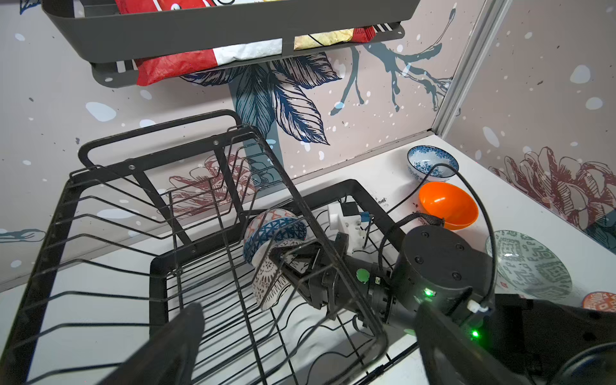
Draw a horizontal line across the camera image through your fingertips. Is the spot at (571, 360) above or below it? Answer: In the camera image, the spot at (571, 360) is below the fingertips.
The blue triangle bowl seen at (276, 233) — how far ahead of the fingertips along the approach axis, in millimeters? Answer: Projected onto the approach axis, the distance from the fingertips to the blue triangle bowl seen at (276, 233) comes to 210 mm.
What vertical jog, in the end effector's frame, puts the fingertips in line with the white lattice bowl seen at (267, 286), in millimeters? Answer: The up/down offset of the white lattice bowl seen at (267, 286) from the tool axis, in the gripper frame, is 159 mm down.
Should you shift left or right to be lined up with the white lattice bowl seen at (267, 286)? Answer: To grasp the white lattice bowl seen at (267, 286), the jaws have to slide left.
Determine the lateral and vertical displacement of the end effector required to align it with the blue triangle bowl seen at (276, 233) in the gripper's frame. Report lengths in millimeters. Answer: In the gripper's frame, pointing the fingers straight at the blue triangle bowl seen at (276, 233) calls for a shift of 47 mm left and 124 mm down.
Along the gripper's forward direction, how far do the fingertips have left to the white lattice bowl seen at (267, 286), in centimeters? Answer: The remaining forward travel before the fingers are even with the white lattice bowl seen at (267, 286) is 14.6 cm.
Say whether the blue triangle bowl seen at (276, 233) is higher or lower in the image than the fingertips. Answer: In the image, the blue triangle bowl seen at (276, 233) appears higher than the fingertips.
